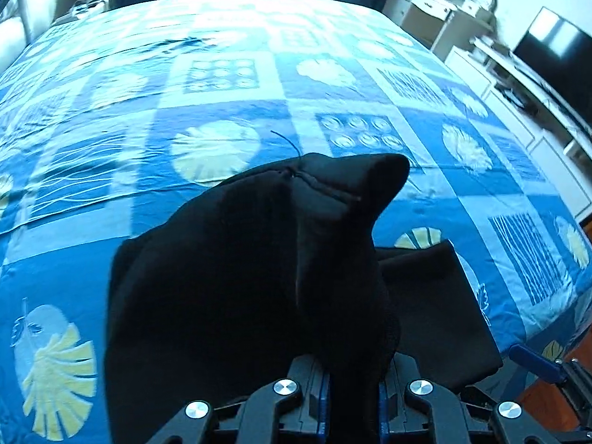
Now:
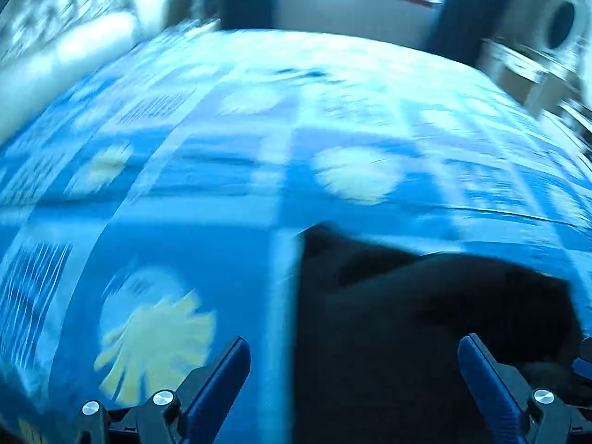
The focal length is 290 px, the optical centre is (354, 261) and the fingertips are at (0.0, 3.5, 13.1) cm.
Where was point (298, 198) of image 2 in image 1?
[154, 194]
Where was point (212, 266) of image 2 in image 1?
[83, 292]
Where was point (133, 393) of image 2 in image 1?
[56, 431]
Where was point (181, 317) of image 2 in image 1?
[68, 351]
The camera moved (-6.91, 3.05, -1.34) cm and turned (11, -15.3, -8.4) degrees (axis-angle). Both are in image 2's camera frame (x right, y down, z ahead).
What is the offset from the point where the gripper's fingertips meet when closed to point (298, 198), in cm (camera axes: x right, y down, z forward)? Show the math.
In image 1: (154, 194)
Lens distortion: too large to triangulate
Estimated depth ≈ 33.4 cm
Right of the camera ≈ -6.6 cm
Down from the camera ≈ -7.4 cm
From the fingertips = (right, down, depth) - fingertips = (-6.6, -7.4, 33.4) - (0.0, 3.5, 13.1) = (-6.6, -10.9, 20.3) cm
Between the fingers? no
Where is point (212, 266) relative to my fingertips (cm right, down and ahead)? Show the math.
In image 1: (83, 292)
Lens distortion: too large to triangulate
Estimated depth ≈ 25.6 cm
Right of the camera ≈ -13.6 cm
Down from the camera ≈ 0.4 cm
From the fingertips = (right, down, depth) - fingertips = (-13.6, 0.4, 25.6) - (0.0, 3.5, 13.1) = (-13.6, -3.1, 12.5) cm
Between the fingers? no
